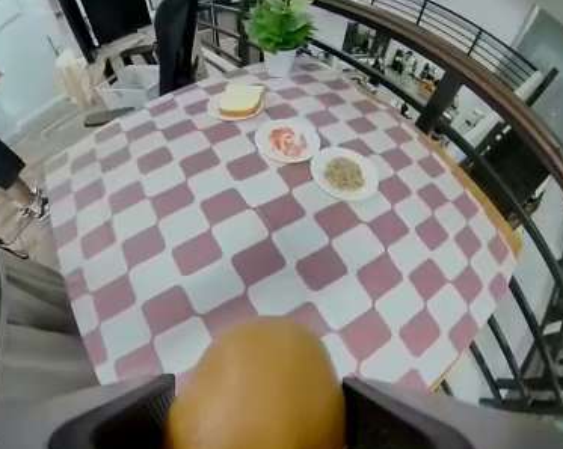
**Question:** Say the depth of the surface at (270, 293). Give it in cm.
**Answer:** Maybe 36.4cm.

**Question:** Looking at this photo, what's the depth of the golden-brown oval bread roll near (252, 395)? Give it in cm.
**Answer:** Close to 5.0cm.

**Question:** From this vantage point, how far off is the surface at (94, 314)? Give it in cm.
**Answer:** About 30.2cm.

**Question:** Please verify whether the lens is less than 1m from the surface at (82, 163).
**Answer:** Yes

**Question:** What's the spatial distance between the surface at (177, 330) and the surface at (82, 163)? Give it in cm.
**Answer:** 53.0cm or so.

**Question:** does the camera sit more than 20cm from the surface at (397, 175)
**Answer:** Yes

